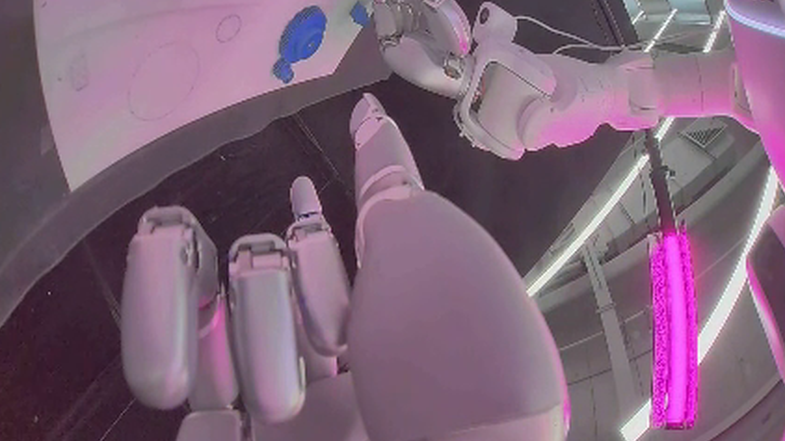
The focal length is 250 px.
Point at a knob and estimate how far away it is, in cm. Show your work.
Pixel: (300, 36)
Edge pixels: (284, 60), (322, 12)
Apparent span = sqrt((322 - 284)**2 + (60 - 12)**2) = 61 px
Actual span ~ 6.0 cm
Distance from the camera = focal length * actual span / apparent span = 250 * 6.0 / 61 = 24.6 cm
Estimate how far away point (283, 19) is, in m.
0.21
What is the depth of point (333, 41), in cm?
33.3
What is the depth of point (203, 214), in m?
0.62
